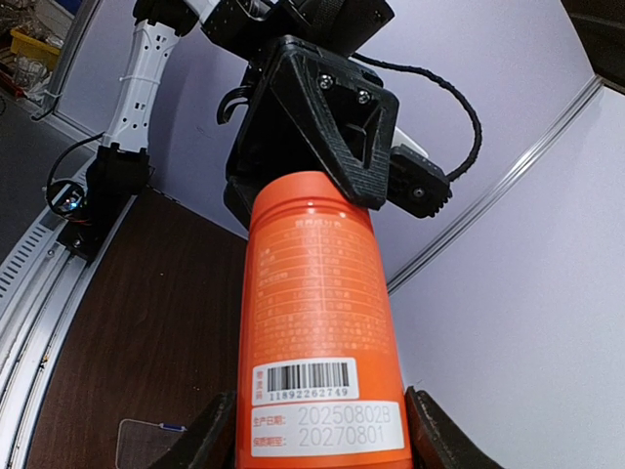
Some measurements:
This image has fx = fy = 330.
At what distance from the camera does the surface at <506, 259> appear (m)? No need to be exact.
About 0.72 m.
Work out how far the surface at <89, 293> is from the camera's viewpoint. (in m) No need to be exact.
About 0.39 m.
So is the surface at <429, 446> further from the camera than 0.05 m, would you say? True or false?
True.
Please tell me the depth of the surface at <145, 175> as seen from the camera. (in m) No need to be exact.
About 0.45 m.
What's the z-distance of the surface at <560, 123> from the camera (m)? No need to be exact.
About 0.70 m.
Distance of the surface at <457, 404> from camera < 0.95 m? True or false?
True.
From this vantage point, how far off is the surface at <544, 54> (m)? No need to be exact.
About 0.60 m.
